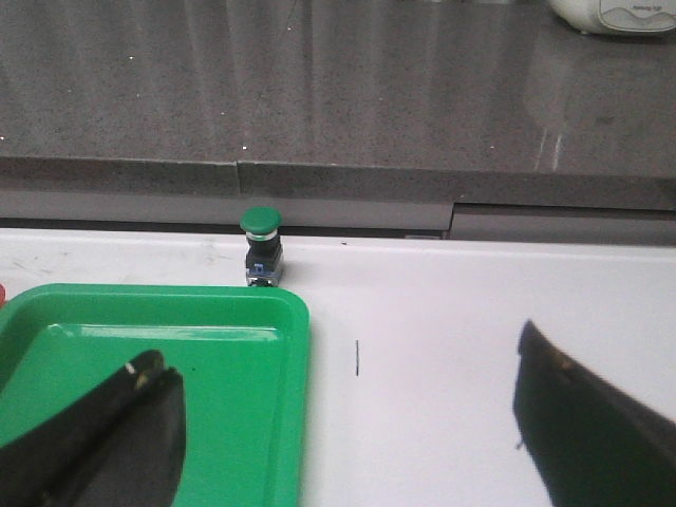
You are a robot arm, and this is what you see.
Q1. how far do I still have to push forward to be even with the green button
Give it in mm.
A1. 356

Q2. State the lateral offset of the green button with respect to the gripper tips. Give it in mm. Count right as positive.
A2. -75

